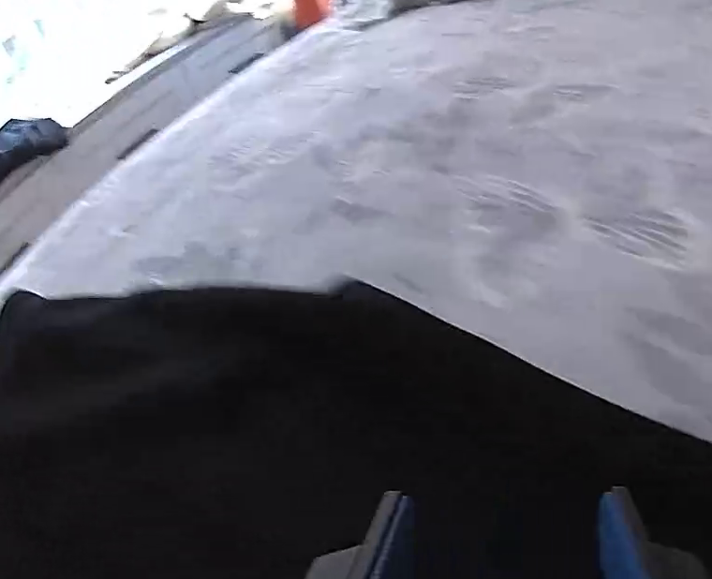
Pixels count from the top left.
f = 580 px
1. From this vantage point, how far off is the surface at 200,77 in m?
1.574 m
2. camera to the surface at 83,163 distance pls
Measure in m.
1.353 m
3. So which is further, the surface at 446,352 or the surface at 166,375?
the surface at 166,375
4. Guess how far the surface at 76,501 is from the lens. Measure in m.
0.276 m
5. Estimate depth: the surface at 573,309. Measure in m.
0.254 m
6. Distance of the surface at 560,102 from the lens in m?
0.425 m
